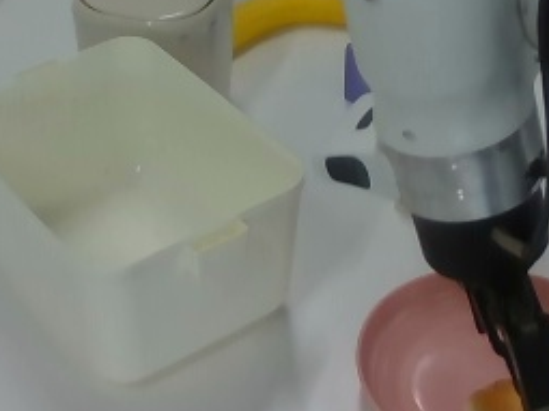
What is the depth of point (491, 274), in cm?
74.6
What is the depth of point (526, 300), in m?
0.76
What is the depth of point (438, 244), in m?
0.75
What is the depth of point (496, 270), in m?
0.74
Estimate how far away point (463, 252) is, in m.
0.74
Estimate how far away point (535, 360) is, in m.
0.74
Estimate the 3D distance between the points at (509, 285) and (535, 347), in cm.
3.7
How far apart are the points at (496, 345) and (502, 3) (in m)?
0.23
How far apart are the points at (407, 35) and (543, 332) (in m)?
0.20
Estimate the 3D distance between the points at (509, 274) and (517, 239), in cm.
2.3
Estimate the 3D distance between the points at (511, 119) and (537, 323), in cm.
12.7
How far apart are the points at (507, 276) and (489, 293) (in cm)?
1.9
